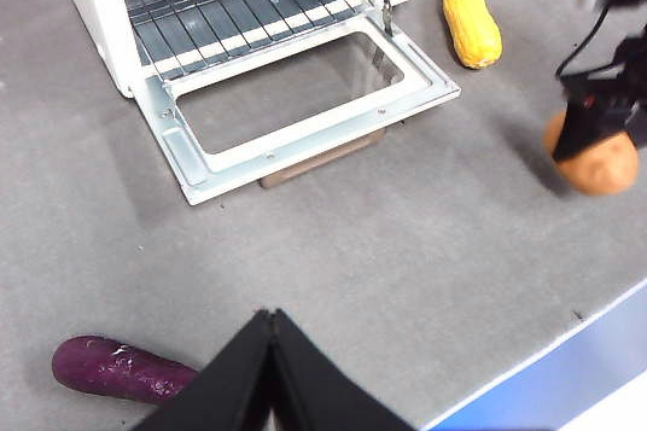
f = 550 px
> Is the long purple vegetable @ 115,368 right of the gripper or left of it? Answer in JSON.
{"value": "left"}
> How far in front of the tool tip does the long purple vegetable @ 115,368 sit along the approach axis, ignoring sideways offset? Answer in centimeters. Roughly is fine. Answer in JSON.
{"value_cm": 23}
